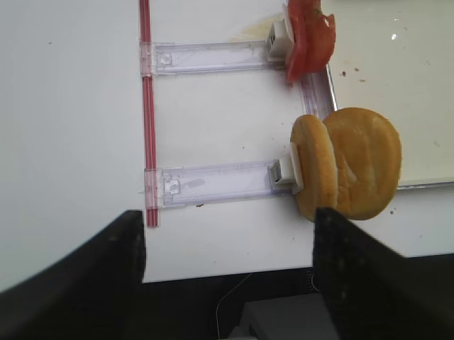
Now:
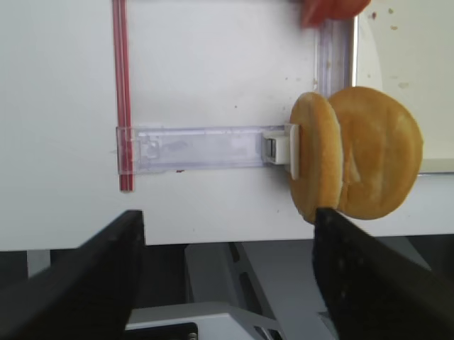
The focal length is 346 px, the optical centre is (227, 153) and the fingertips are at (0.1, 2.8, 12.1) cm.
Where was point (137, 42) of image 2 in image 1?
[162, 108]
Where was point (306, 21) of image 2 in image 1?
[290, 74]
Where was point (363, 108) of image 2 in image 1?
[345, 121]
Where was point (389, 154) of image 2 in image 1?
[373, 148]
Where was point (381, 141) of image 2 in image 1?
[365, 141]
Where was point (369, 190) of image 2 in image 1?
[365, 183]
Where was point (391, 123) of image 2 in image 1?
[368, 125]
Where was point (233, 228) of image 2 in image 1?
[251, 258]
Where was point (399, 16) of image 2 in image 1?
[364, 72]
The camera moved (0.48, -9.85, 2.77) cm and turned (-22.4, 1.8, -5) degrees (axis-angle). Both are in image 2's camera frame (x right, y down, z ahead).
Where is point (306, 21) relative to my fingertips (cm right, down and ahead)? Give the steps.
Same point in image 1: (290, 74)
Lens distortion: small
Corrected for the turn = (290, 74) rotated by (22.4, -1.8, 5) degrees = (304, -83)
Shift in y = -83 - 21 = -104 px
Pixels from centre = -83 - 153 = -236 px
Depth = (focal length * move down - pixels from centre * move ahead) / shift = (346 * (-9.85) - (-236) * 2.77) / (-104) = (-3408.1 - (-653.72)) / (-104) = -2754.38 / (-104) = 26.5 cm
Right of the camera = (x - centre x) * depth / focal length = (306 - 227) * 26.5 / 346 = 6.1 cm
Down from the camera = (y - centre y) * depth / focal length = (21 - 153) * 26.5 / 346 = -10.1 cm
Offset = (right, down, depth) - fingertips = (6.1, -10.1, 26.5) - (0.1, 2.8, 12.1) = (6.0, -12.9, 14.4) cm
Would closing now pinch that exact spot? no
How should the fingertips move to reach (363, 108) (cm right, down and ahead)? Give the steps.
Same point in image 1: (345, 121)
Lens distortion: small
Corrected for the turn = (345, 121) rotated by (22.4, -1.8, 5) degrees = (355, -15)
Shift in y = -15 - 108 = -123 px
Pixels from centre = -15 - 153 = -168 px
Depth = (focal length * move down - pixels from centre * move ahead) / shift = (346 * (-9.85) - (-168) * 2.77) / (-123) = (-3408.1 - (-465.36)) / (-123) = -2942.74 / (-123) = 23.9 cm
Right of the camera = (x - centre x) * depth / focal length = (363 - 227) * 23.9 / 346 = 9.4 cm
Down from the camera = (y - centre y) * depth / focal length = (108 - 153) * 23.9 / 346 = -3.1 cm
Offset = (right, down, depth) - fingertips = (9.4, -3.1, 23.9) - (0.1, 2.8, 12.1) = (9.3, -5.9, 11.8) cm
Would closing now pinch that exact spot? no
